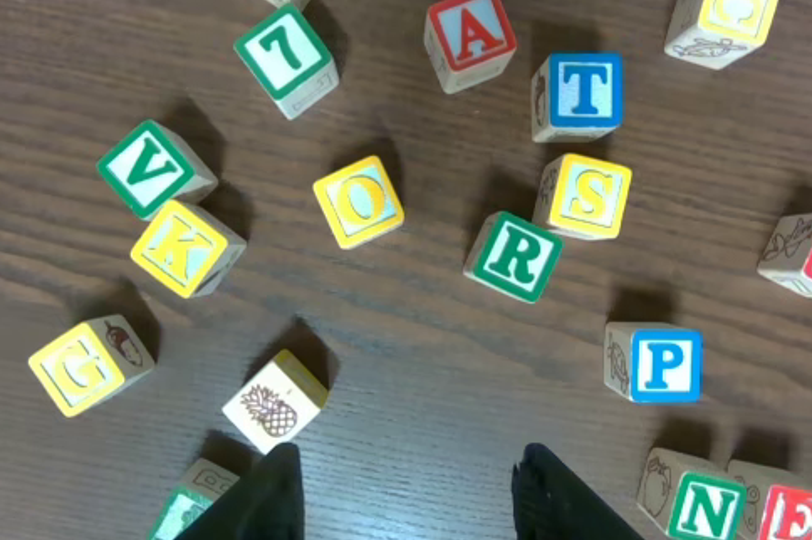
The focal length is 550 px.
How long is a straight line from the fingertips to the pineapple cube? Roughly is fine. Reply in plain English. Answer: It's 139 mm.
